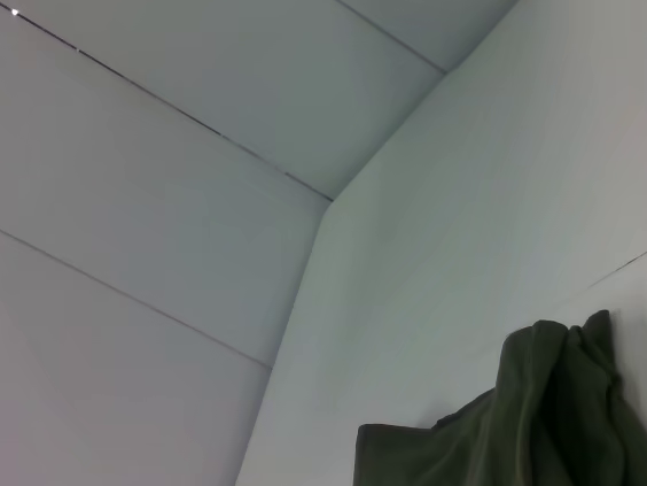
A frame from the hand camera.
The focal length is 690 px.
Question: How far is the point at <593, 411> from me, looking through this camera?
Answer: Roughly 38.0 cm from the viewpoint.

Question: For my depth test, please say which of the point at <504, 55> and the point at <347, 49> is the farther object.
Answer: It's the point at <347, 49>.

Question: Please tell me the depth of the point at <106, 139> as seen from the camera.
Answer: It's about 118.2 cm away.

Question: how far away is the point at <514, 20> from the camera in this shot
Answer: That's 93.4 cm.

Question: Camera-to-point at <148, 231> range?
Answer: Close to 114.8 cm.

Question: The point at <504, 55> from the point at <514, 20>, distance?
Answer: My estimate is 7.0 cm.

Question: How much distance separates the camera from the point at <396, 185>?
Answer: Around 102.7 cm.

